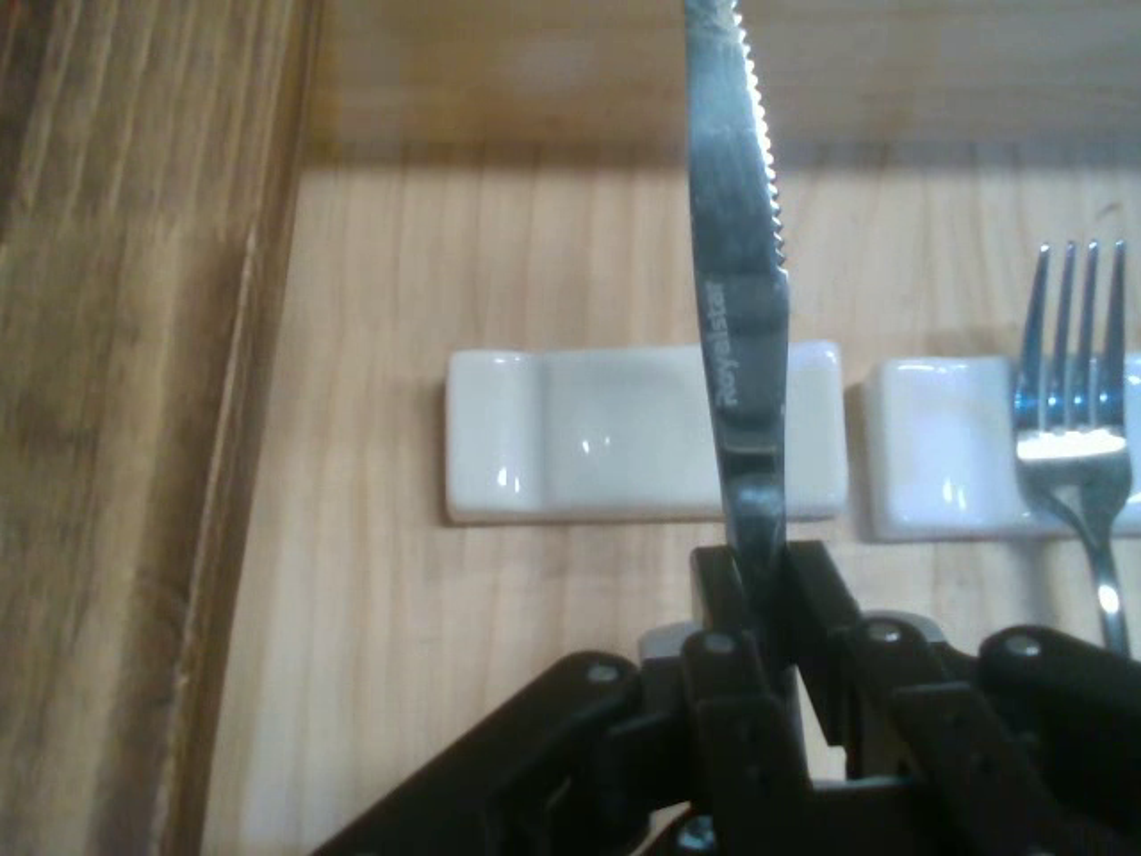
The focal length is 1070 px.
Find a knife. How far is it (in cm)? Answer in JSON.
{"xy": [738, 320], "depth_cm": 17.0}
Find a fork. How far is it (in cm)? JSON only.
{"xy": [1068, 395], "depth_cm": 26.3}
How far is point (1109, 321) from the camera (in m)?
0.262
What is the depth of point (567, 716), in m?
0.123
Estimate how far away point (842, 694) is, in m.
0.139
